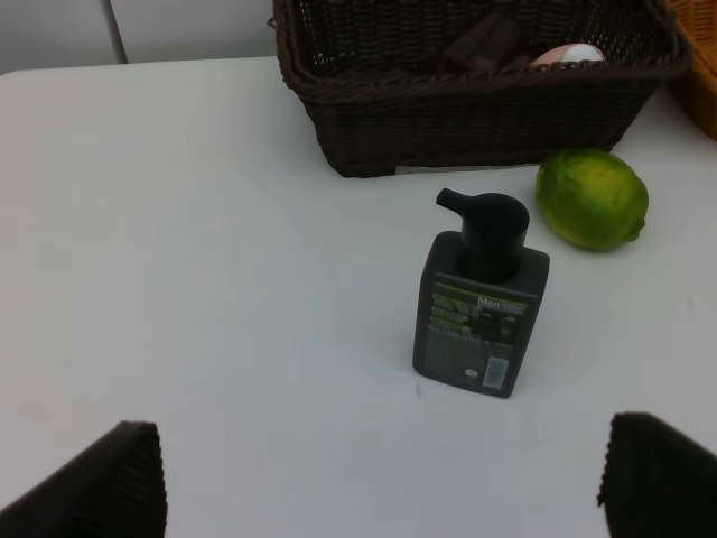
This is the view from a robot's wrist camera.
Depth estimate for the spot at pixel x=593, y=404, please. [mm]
412

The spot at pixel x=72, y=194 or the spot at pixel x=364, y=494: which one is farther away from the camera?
spot at pixel x=72, y=194

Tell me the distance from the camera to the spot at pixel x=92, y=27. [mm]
622

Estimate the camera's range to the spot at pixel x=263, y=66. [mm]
633

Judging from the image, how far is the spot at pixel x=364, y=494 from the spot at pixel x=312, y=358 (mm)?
94

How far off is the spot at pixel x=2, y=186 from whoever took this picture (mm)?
526

